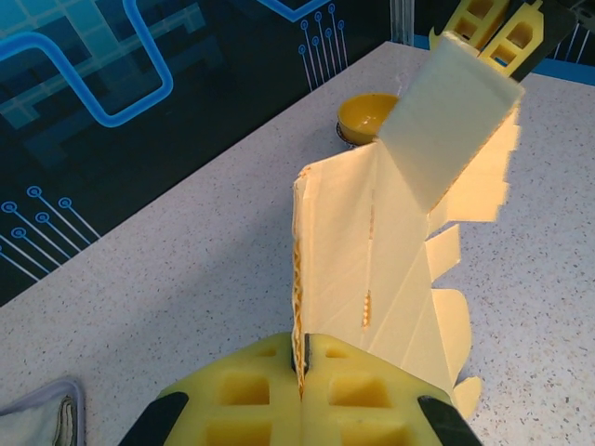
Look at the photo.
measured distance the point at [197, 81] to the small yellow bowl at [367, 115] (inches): 11
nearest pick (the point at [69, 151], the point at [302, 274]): point at [302, 274]
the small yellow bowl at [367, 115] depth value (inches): 22
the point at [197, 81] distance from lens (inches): 23
